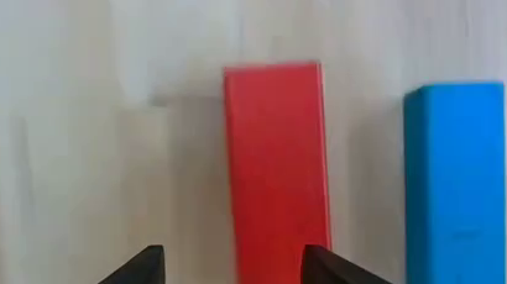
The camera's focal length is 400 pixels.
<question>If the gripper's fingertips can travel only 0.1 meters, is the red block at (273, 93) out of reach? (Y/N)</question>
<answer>N</answer>
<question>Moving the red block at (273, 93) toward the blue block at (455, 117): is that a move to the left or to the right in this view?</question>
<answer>Right</answer>
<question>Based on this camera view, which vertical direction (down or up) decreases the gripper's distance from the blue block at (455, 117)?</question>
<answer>Up</answer>
